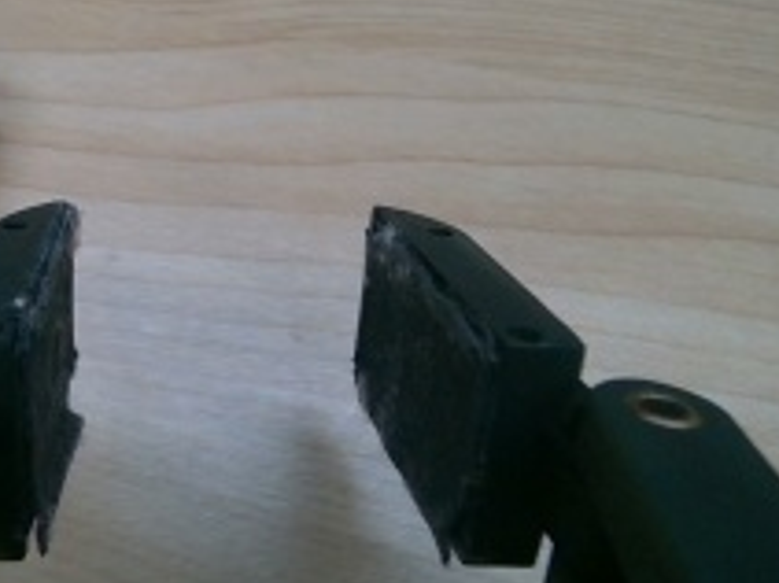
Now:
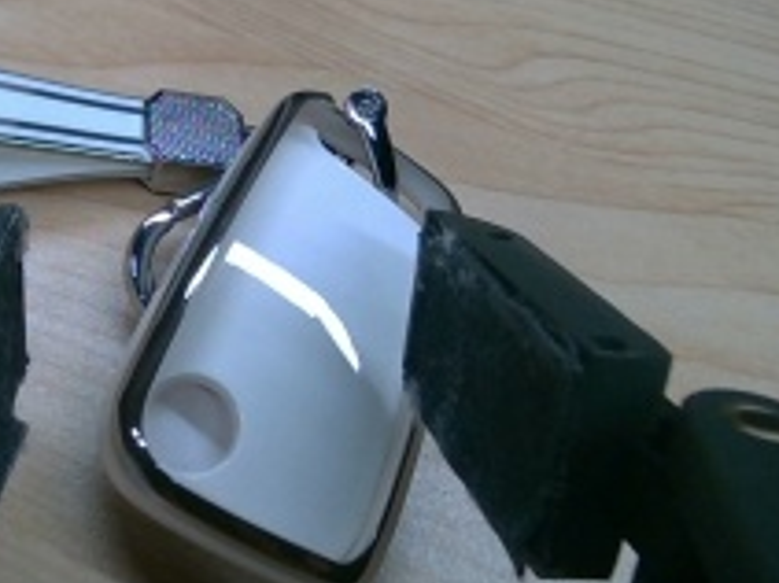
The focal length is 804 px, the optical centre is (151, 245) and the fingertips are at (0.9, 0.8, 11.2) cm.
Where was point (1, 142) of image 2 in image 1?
out of view
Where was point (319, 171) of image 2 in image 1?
out of view
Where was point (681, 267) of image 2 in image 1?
[228, 88]
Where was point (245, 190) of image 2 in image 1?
out of view
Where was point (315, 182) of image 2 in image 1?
out of view
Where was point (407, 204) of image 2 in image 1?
out of view
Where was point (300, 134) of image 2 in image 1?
out of view
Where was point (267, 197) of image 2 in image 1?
out of view
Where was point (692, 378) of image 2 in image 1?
[222, 178]
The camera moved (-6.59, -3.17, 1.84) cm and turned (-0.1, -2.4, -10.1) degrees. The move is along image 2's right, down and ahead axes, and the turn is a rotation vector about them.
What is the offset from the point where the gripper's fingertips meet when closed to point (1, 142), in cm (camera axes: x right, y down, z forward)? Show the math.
Match in image 1: out of view, so can't triangulate
Depth ~ 13.1 cm
Right of the camera = (x - centre x) * depth / focal length = (1 - 151) * 13.1 / 804 = -2.4 cm
Down from the camera = (y - centre y) * depth / focal length = (142 - 245) * 13.1 / 804 = -1.7 cm
From the fingertips = (right, down, depth) - fingertips = (-2.4, -1.7, 13.1) - (0.9, 0.8, 11.2) = (-3.3, -2.5, 1.9) cm
Between the fingers? no
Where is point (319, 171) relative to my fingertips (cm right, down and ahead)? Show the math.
Match in image 1: out of view, so can't triangulate
Depth ~ 12.2 cm
Right of the camera = (x - centre x) * depth / focal length = (319 - 151) * 12.2 / 804 = 2.5 cm
Down from the camera = (y - centre y) * depth / focal length = (171 - 245) * 12.2 / 804 = -1.1 cm
From the fingertips = (right, down, depth) - fingertips = (2.5, -1.1, 12.2) - (0.9, 0.8, 11.2) = (1.6, -1.9, 1.0) cm
Between the fingers? no
